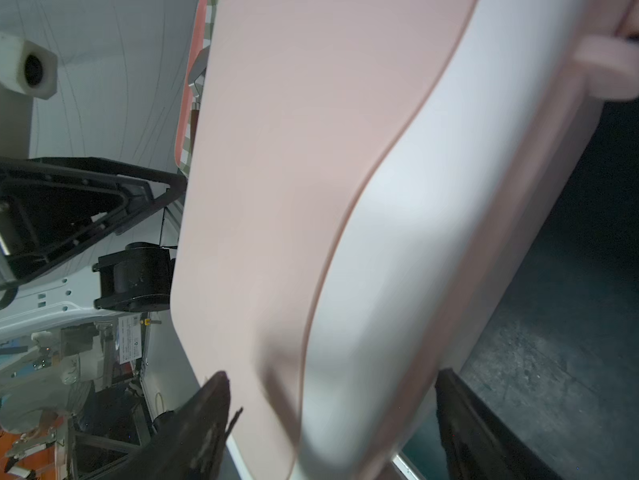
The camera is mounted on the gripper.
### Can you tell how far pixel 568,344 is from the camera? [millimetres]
Estimated at 156 millimetres.

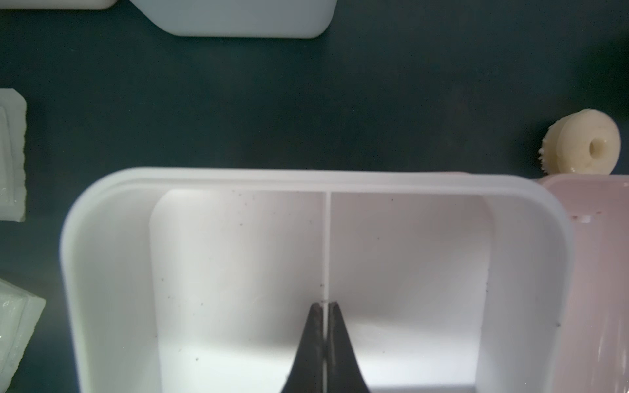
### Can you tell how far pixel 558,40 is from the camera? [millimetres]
Estimated at 224 millimetres.

